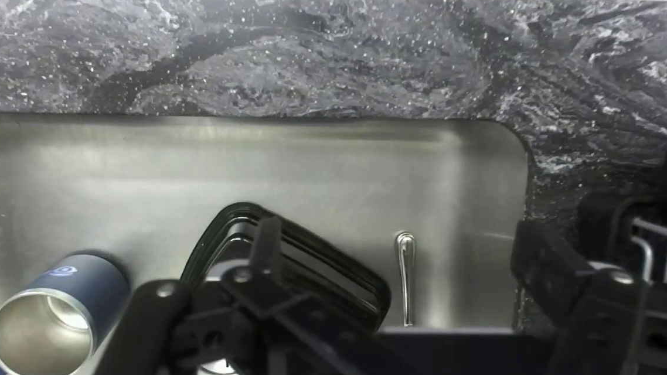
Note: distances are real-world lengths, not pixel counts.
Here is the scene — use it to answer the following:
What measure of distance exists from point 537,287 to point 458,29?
219 millimetres

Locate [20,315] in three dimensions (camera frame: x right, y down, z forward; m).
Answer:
(-0.305, 0.125, 0.412)

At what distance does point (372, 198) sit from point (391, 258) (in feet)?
0.245

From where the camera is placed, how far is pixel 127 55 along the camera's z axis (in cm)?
28.8

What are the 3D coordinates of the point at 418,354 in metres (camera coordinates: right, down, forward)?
(0.016, 0.032, 0.082)

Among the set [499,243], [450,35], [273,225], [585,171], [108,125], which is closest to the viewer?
[273,225]

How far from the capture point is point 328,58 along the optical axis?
0.303m

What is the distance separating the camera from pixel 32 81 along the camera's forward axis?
0.931ft

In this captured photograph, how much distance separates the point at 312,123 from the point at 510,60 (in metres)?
0.196

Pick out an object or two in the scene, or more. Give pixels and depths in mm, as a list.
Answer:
- metal utensil [406,274]: 493 mm

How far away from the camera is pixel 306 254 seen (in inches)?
17.86

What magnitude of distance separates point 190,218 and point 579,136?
36.8 cm

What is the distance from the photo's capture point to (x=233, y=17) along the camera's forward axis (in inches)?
11.42

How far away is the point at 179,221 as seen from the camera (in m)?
0.455

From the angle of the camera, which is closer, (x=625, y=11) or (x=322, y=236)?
(x=625, y=11)

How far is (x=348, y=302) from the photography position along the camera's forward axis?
1.482ft

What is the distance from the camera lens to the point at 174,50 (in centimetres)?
29.1

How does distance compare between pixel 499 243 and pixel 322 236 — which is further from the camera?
pixel 322 236
